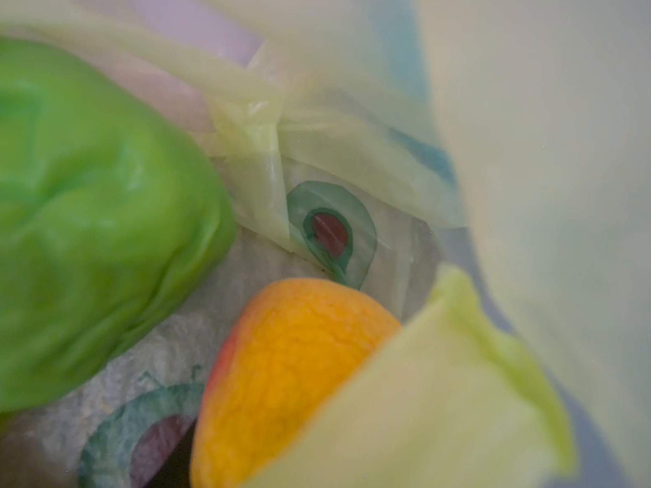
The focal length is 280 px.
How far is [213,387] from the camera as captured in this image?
0.072m

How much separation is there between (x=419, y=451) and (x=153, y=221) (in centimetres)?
7.7

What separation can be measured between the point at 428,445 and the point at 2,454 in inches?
4.94

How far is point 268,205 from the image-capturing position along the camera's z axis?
113 millimetres

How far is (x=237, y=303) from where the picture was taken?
107 mm

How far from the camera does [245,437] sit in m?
0.060

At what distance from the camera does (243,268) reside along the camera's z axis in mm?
109

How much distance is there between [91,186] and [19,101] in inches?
0.77

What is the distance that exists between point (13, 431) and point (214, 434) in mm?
76

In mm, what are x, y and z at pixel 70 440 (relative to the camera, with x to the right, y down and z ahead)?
(-83, 60, 86)

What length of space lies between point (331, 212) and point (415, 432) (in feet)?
0.248

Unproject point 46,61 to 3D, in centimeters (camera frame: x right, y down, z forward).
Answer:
(-5.7, -3.5, 5.2)

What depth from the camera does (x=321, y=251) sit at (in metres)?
0.118

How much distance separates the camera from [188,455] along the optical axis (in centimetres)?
6.3

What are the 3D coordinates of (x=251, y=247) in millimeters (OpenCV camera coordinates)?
(-30, 1, 111)

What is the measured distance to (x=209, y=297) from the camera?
0.344ft

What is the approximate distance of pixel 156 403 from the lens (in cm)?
9.5

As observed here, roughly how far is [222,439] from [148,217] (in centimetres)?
4.8
